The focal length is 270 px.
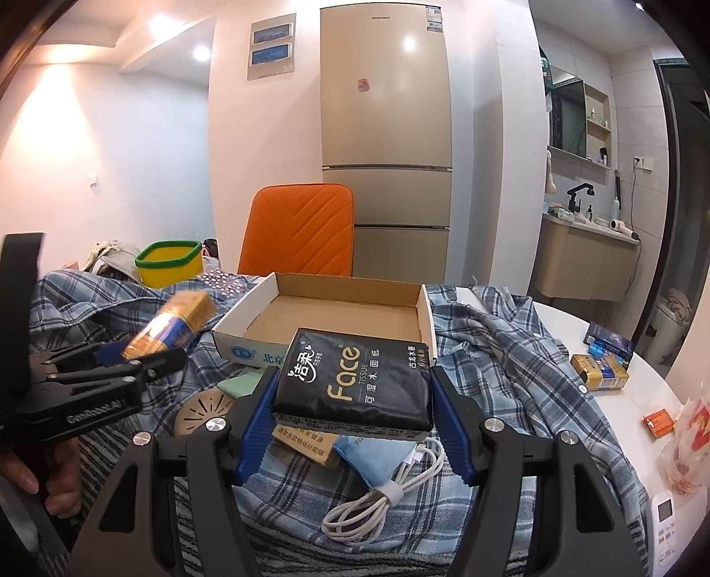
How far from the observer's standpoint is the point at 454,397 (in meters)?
0.09

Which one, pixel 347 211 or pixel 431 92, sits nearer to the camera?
pixel 347 211

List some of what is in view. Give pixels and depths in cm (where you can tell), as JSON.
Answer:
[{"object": "black tissue pack", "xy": [355, 377], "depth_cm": 10.5}, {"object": "white table", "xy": [621, 399]}]

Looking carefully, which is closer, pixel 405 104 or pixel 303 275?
pixel 303 275

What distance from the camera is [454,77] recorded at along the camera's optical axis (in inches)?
43.92

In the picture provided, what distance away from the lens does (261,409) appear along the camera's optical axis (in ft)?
0.27

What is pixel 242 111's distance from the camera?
1312 millimetres

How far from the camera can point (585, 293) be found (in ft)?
3.68

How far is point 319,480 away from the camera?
174 mm

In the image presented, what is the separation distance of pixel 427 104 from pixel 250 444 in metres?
1.14

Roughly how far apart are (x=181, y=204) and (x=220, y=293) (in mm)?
3058

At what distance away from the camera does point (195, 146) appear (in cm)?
253.5

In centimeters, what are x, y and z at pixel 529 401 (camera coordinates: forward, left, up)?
(21.8, -17.5, -10.2)

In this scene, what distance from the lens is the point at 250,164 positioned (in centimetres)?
147.4

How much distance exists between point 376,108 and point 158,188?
8.768 ft

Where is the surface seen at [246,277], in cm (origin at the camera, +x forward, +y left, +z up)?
(51.5, 21.6, 4.4)

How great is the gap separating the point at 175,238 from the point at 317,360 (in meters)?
3.39

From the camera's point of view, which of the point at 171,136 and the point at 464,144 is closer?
the point at 464,144
